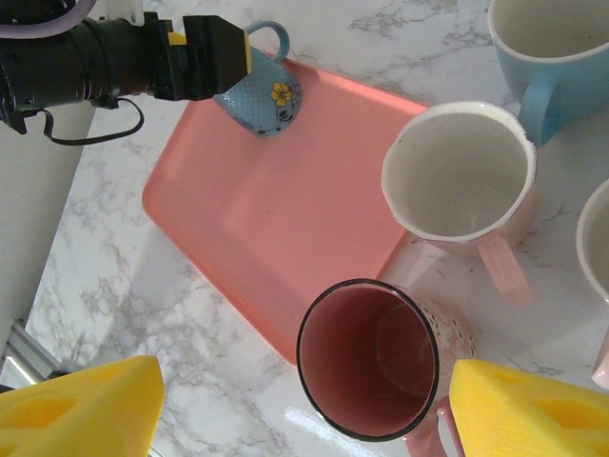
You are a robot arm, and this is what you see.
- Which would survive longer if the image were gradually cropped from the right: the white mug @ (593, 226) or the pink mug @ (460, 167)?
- The pink mug
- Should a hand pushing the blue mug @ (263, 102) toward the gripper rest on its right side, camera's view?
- No
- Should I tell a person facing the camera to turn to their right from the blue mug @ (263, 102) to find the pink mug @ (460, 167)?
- No
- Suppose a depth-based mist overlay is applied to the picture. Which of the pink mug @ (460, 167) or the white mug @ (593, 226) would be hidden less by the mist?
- The white mug
